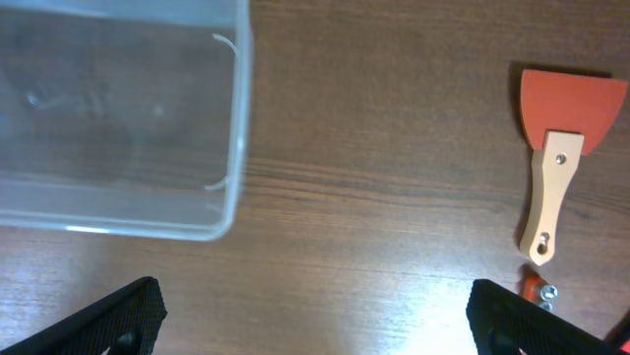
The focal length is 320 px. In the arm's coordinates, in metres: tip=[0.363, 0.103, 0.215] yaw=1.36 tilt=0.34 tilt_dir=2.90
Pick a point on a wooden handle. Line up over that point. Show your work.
Wooden handle: at (556, 159)
Where the gripper would land: (310, 190)
Gap right in the picture: about 0.233 m
Gap up in the picture: about 0.034 m
Picture right, in the arm's axes = (cos(yaw), sin(yaw)) = (cos(1.36), sin(1.36)) = (0.209, 0.978)
Picture up, in the arm's axes = (-sin(yaw), cos(yaw)) = (-0.978, 0.209)
Move = gap right * picture right + gap up * picture up = 0.233 * (0.209, 0.978) + 0.034 * (-0.978, 0.209) = (0.015, 0.235) m
Target = tip + move = (0.363, 0.103) + (0.015, 0.235) = (0.378, 0.338) m
Distance to move = sqrt(0.015^2 + 0.235^2) = 0.235 m
Lined up before moving (within 0.02 m)? 0.235 >= 0.02, so no
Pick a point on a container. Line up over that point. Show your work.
Container: at (125, 70)
Where the gripper would land: (310, 190)
Gap right in the picture: about -0.179 m
Gap up in the picture: about 0.117 m
Picture right, in the arm's axes = (cos(yaw), sin(yaw)) = (cos(1.36), sin(1.36)) = (0.209, 0.978)
Picture up, in the arm's axes = (-sin(yaw), cos(yaw)) = (-0.978, 0.209)
Move = gap right * picture right + gap up * picture up = -0.179 * (0.209, 0.978) + 0.117 * (-0.978, 0.209) = (-0.152, -0.151) m
Target = tip + move = (0.363, 0.103) + (-0.152, -0.151) = (0.211, -0.048) m
Distance to move = sqrt((-0.152)^2 + (-0.151)^2) = 0.214 m
Lined up before moving (within 0.02 m)? 0.214 >= 0.02, so no
